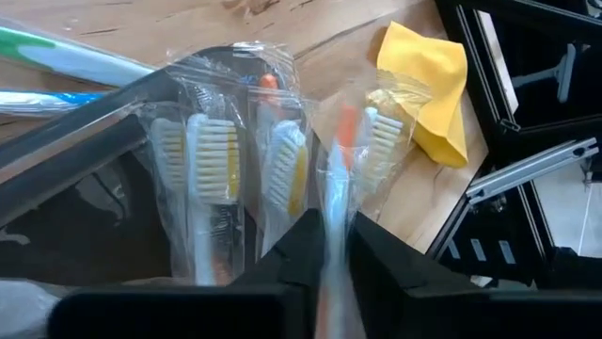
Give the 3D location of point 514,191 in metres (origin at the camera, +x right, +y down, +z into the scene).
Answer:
(0.309, 0.029, 0.442)

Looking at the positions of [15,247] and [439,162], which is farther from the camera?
[439,162]

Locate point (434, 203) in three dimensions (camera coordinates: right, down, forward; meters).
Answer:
(0.144, 0.035, 0.333)

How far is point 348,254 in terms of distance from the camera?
0.298 ft

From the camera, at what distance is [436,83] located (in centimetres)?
29.8

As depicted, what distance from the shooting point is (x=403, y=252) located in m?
0.071

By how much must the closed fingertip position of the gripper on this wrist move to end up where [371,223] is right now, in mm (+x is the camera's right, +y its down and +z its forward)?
(10, -4, -20)

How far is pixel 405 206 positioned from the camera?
0.299 meters

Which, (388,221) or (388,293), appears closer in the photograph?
(388,293)

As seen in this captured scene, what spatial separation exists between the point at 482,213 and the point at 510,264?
0.103m

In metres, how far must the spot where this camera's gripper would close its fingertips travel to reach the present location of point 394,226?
0.193

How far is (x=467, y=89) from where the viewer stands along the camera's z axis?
41.9 cm

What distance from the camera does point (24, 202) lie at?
124mm

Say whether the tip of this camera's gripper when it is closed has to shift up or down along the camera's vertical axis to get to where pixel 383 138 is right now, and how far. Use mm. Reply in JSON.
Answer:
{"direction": "up", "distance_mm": 30}

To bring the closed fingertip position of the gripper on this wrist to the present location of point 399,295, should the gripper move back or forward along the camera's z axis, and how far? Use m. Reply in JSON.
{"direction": "back", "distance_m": 0.053}

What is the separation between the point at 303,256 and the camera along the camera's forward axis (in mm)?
69

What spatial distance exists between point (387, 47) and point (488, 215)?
0.341 metres

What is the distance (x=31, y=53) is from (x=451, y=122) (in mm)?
322

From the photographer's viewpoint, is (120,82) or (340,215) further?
(120,82)

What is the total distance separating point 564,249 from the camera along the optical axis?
1.672 feet

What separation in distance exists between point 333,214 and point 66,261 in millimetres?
125

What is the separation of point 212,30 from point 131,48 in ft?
0.168

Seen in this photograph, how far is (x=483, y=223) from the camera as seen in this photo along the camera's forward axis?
49.4cm

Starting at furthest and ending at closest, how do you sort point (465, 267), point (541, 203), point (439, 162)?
point (465, 267)
point (541, 203)
point (439, 162)

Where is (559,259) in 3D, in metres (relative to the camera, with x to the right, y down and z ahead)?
(0.418, 0.142, 0.491)

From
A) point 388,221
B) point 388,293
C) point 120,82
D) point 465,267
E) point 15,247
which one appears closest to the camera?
point 388,293

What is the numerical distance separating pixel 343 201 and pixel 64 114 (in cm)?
13.0
